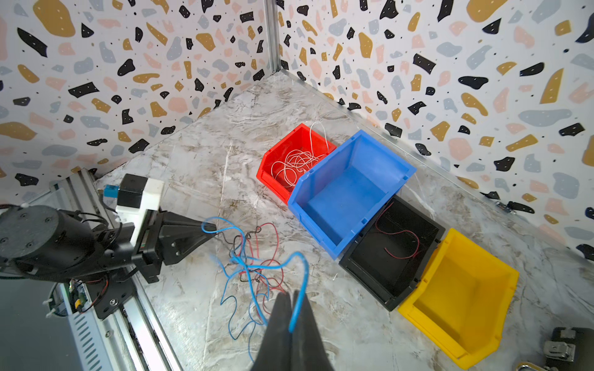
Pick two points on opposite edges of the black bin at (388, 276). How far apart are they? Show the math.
Physical size ≈ 18.4 cm
Edge pixels: (364, 286), (425, 216)
Size in the image = √((425 − 364)² + (286 − 216)²) = 93 px
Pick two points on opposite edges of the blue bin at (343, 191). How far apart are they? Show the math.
Physical size ≈ 24.9 cm
Edge pixels: (307, 230), (384, 145)
Size in the image = √((384 − 307)² + (230 − 145)²) = 115 px
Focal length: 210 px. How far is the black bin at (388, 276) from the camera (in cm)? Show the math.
Depth = focal length × physical size ÷ size in the image = 210 × 18.4 ÷ 93 = 41.5 cm
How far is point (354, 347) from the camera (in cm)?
38.2
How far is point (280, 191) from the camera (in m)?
0.51
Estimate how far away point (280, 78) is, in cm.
80.4
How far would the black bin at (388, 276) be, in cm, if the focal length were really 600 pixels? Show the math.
Depth = focal length × physical size ÷ size in the image = 600 × 18.4 ÷ 93 = 118.7 cm
